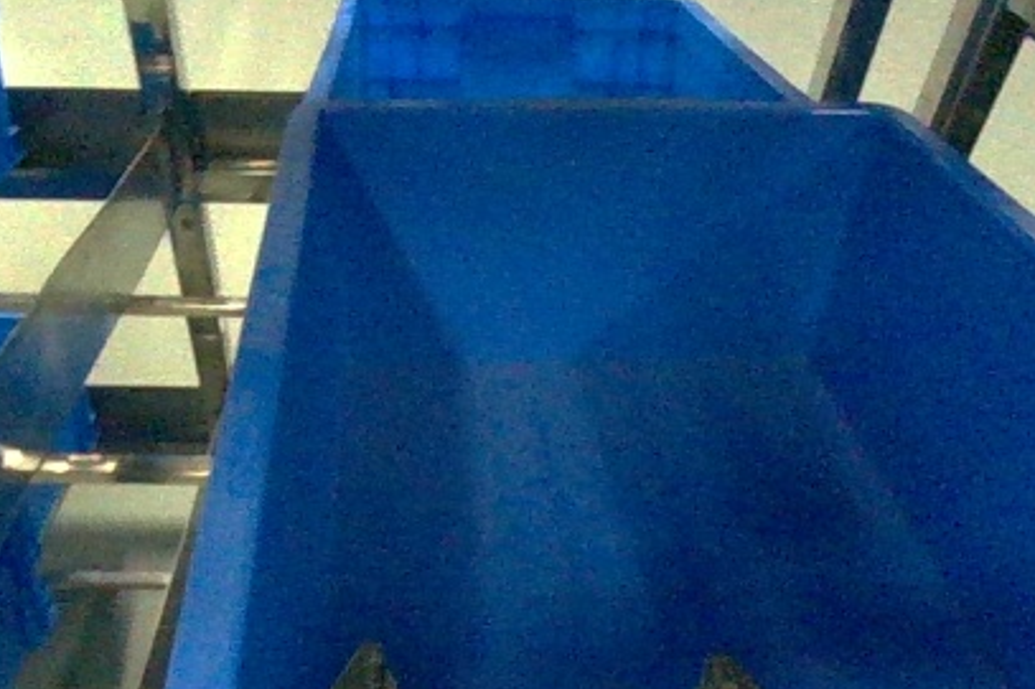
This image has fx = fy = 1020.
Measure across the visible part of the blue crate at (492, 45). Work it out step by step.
Physical size ≈ 32.8 cm
Edge pixels: (329, 45), (741, 45)
Apparent size = 741 - 329 = 412 px
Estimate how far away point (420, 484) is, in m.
0.57
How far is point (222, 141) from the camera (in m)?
1.04
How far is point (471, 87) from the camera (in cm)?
98.9
